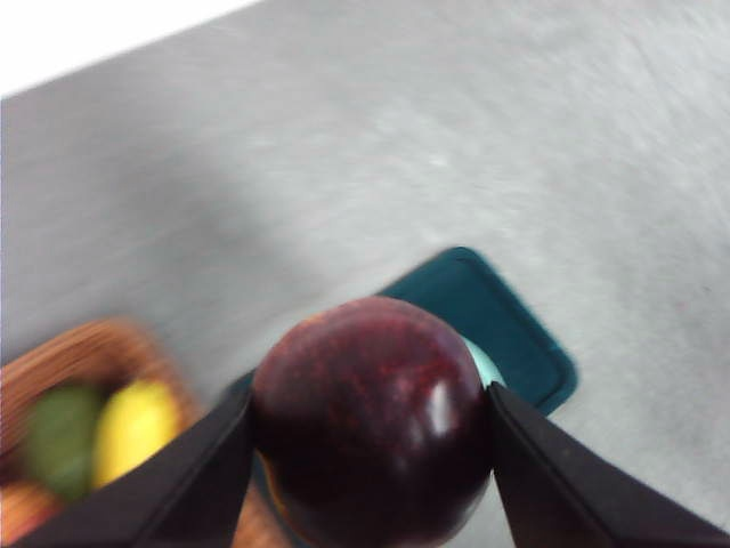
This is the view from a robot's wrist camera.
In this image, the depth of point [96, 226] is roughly 45 cm.
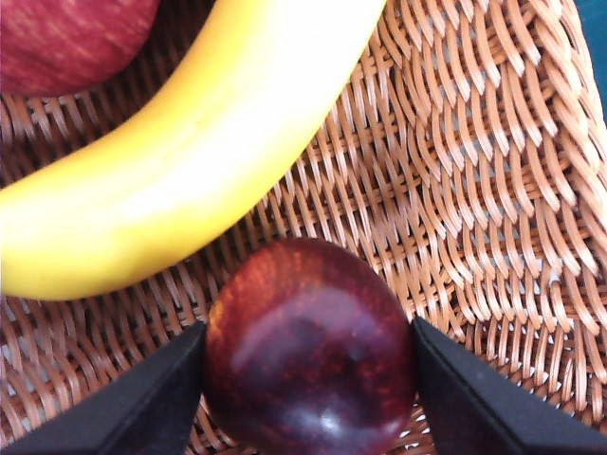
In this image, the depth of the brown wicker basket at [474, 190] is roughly 14 cm.
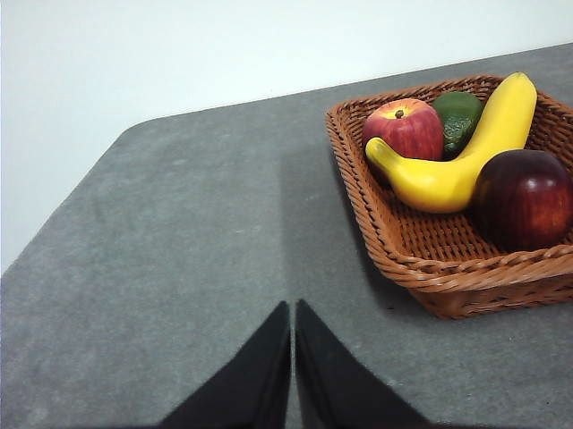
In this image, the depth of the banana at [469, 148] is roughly 33 cm.
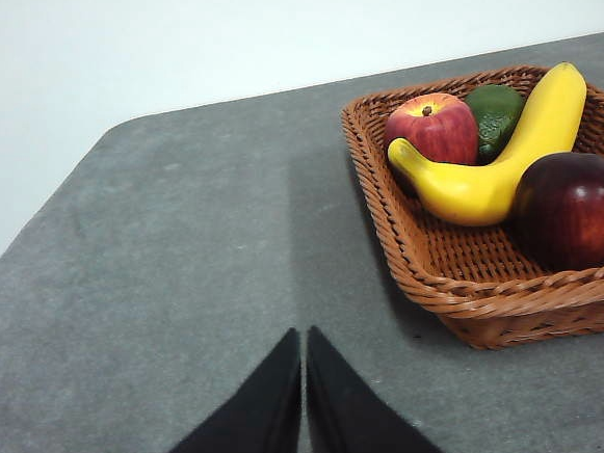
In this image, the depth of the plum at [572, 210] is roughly 25 cm.
